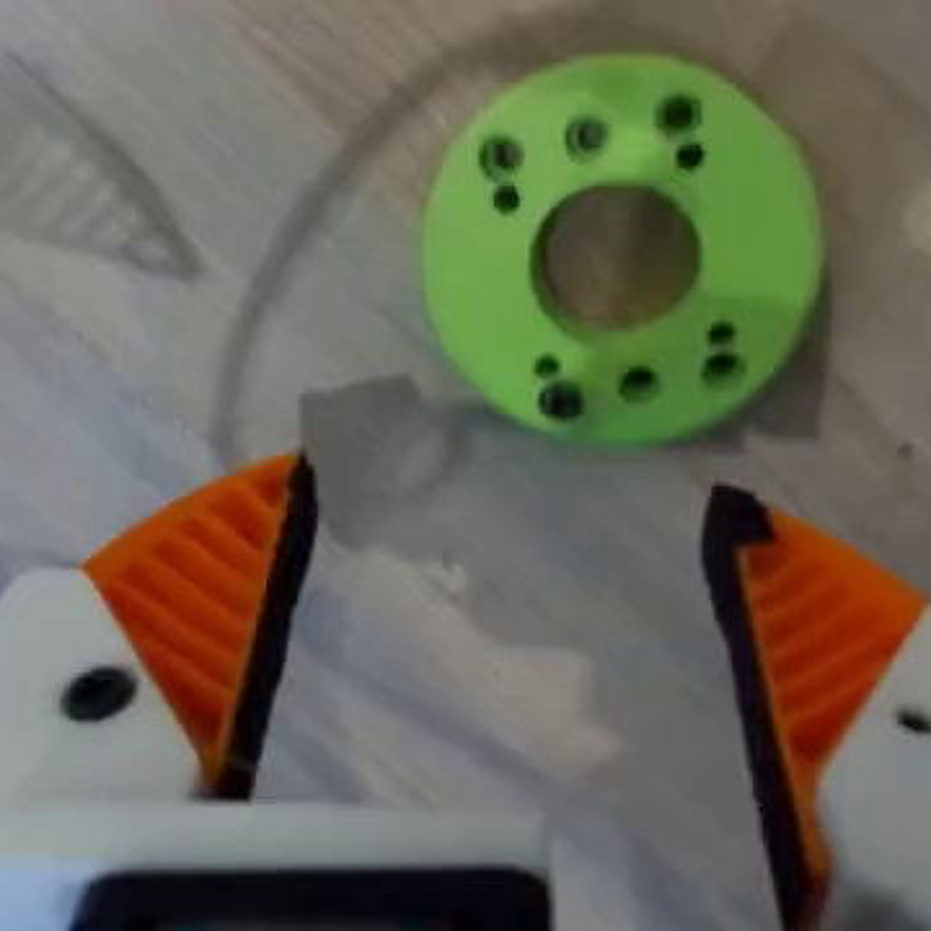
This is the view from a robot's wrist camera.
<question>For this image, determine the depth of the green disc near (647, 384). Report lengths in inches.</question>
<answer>8.7 in.</answer>
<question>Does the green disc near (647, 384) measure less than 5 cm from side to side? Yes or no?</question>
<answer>No.</answer>
